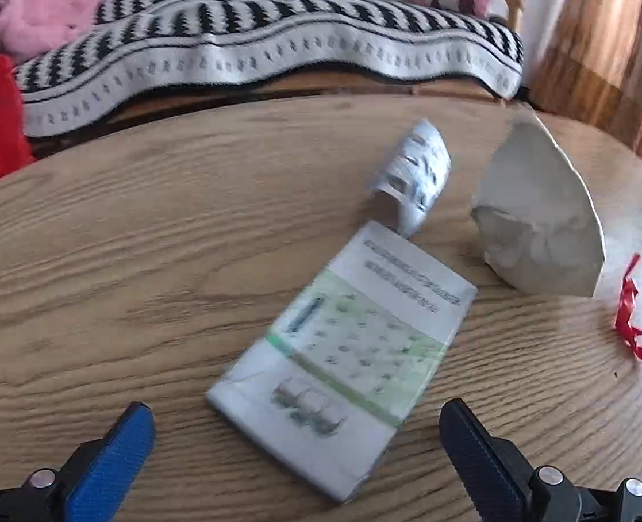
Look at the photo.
From the lens, point <461, 353> is about 13.6 centimeters away.
The straight-line distance between point <177, 361> and point <461, 353> is 11.6 centimeters.
Weighing point <328, 188> against point <177, 361> for camera distance, the nearer is point <177, 361>.
Point <395, 269> and point <567, 273> sit about 7.9 centimeters from each other.
As the crow flies, point <36, 509> to point <328, 188> is 19.9 centimeters.
